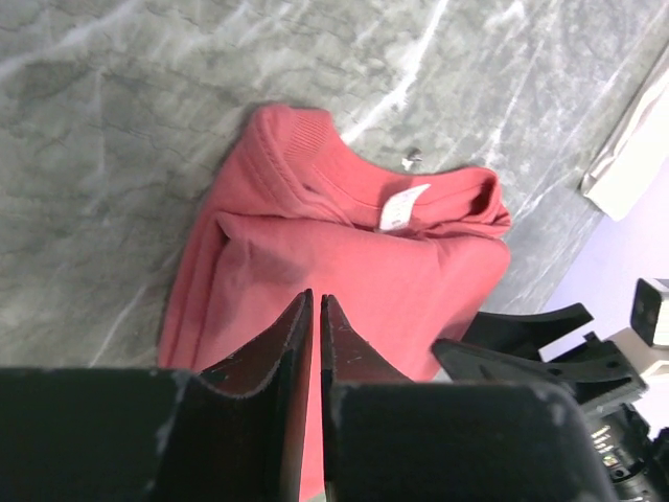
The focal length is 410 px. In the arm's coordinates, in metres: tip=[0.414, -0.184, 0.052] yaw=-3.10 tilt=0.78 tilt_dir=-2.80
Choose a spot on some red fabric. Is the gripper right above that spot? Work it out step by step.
Red fabric: at (289, 219)
Where the gripper would land: (280, 272)
Offset right in the picture ≈ 0.012 m
Offset up in the picture ≈ 0.017 m
Picture right, in the arm's axes = (cos(yaw), sin(yaw)) = (cos(-3.10), sin(-3.10)) = (-0.999, -0.042)
Picture up, in the arm's axes = (-sin(yaw), cos(yaw)) = (0.042, -0.999)
Move = offset right × picture right + offset up × picture up = 0.012 × (-0.999, -0.042) + 0.017 × (0.042, -0.999) = (-0.011, -0.017) m
Goal = tip + move = (0.414, -0.184) + (-0.011, -0.017) = (0.403, -0.201) m
Distance to move = √((-0.011)² + (-0.017)²) = 0.02025 m
Lined up (within 0.02 m)? 0.02025 ≥ 0.02, so no
